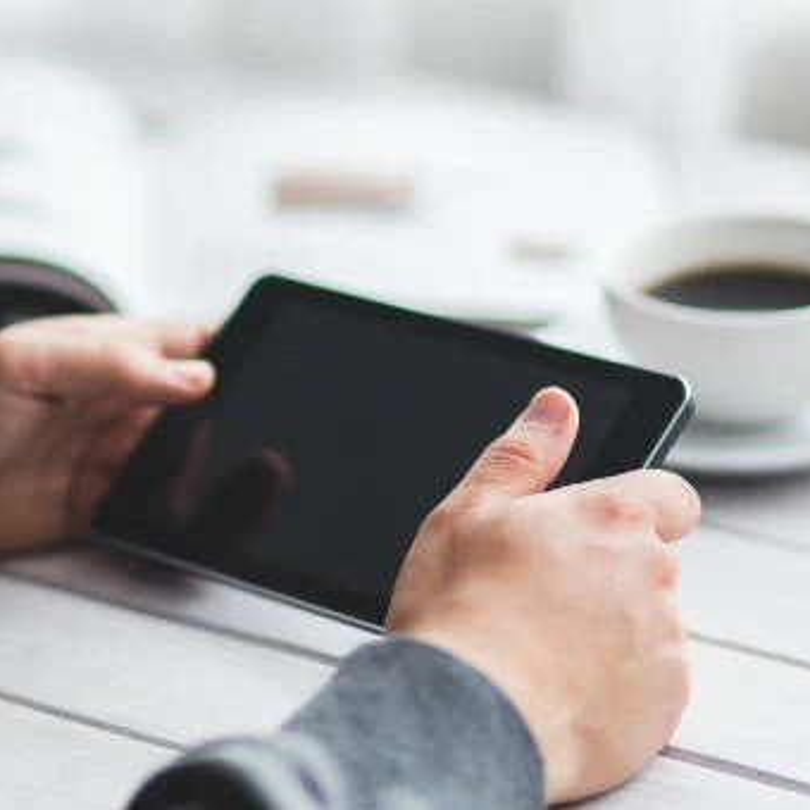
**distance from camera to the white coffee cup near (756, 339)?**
About 93.3 cm

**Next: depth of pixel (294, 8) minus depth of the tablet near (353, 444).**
About 52.7 cm

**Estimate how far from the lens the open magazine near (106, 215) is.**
About 106.0 cm

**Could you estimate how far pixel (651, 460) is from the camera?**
About 84.7 cm

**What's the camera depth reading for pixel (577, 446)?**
About 85.8 cm

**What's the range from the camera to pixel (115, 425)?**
About 95.9 cm

